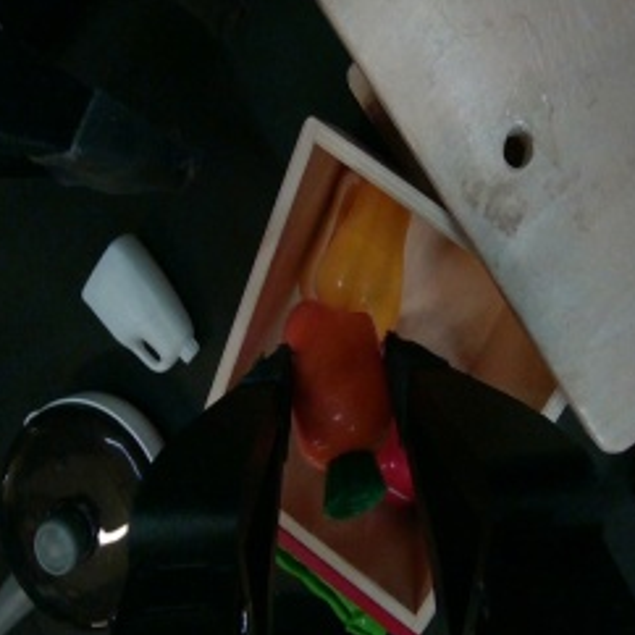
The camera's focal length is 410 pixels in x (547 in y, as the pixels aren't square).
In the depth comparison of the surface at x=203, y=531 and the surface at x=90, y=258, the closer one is the surface at x=203, y=531.
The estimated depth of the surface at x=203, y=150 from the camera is 28 cm.
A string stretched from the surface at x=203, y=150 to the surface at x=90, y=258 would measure 10 cm.
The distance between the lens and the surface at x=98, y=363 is 31 cm.
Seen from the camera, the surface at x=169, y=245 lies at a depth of 29 cm.
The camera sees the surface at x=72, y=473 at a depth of 27 cm.
